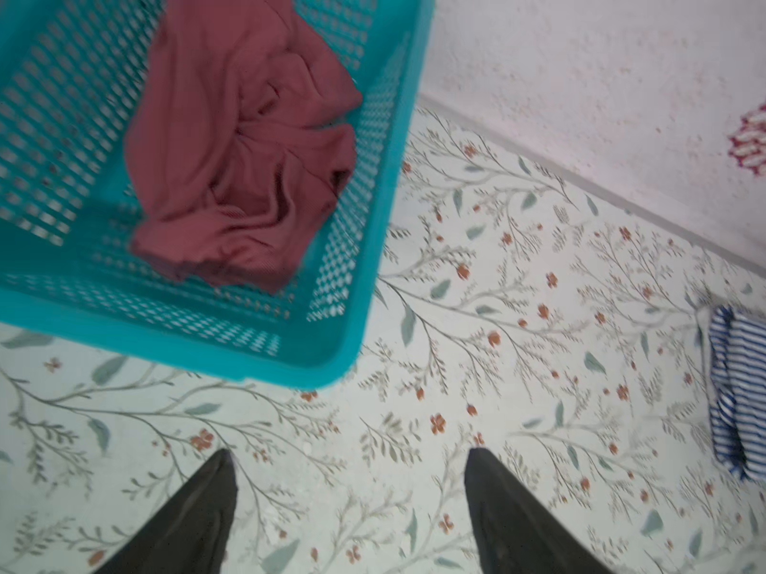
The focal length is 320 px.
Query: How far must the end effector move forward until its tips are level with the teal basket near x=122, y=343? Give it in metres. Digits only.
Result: 0.081
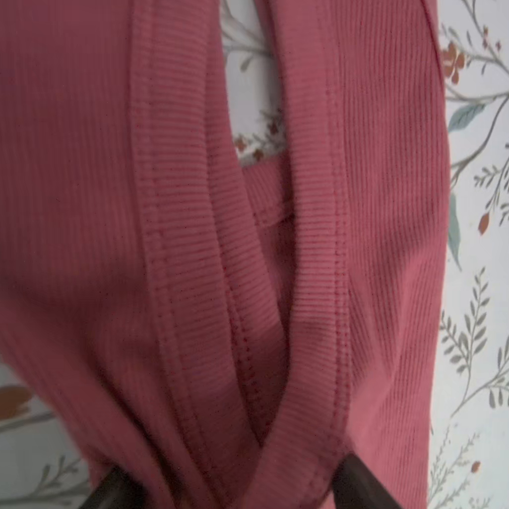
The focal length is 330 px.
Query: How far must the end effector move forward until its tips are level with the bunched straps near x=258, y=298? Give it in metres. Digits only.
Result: 0.023
